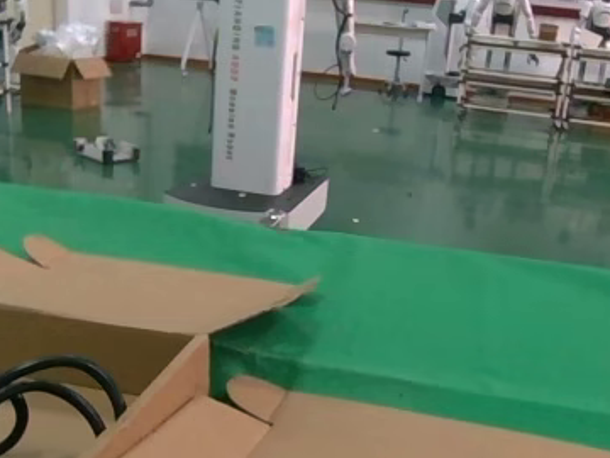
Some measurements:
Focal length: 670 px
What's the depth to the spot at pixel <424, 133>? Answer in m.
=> 5.212 metres
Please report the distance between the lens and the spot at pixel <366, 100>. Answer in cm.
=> 631.3 centimetres
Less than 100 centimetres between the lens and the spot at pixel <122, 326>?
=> yes
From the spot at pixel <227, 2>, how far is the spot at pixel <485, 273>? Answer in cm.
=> 204.7 centimetres
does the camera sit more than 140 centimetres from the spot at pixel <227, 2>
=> yes
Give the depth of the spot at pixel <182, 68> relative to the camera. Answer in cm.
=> 710.0 centimetres
